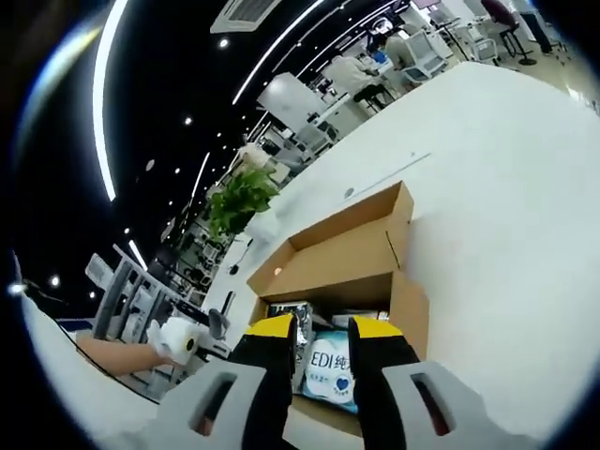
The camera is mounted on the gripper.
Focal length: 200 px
Pixel (395,112) has a depth from the camera of two feet.
From the look of it, pixel (257,105) is fifteen feet from the camera.
Out of pixel (217,178) and pixel (189,329), the one further from the camera is pixel (217,178).
